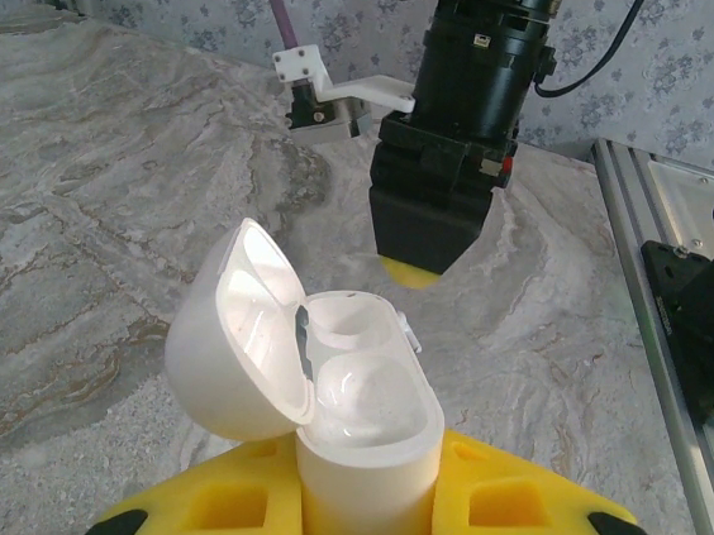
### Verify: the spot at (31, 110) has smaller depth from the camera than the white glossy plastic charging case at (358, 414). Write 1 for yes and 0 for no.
0

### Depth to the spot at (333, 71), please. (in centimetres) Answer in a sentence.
Seen from the camera, the spot at (333, 71) lies at a depth of 66.8 cm.

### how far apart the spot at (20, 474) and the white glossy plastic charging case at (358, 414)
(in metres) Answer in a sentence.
The real-world distance between the spot at (20, 474) and the white glossy plastic charging case at (358, 414) is approximately 0.253 m.

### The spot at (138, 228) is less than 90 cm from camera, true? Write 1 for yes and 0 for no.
1

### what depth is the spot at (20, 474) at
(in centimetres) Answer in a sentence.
From where the picture was taken, the spot at (20, 474) is about 24.3 cm away.

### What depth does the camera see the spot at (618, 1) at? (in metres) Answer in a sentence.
In camera coordinates, the spot at (618, 1) has a depth of 0.548 m.

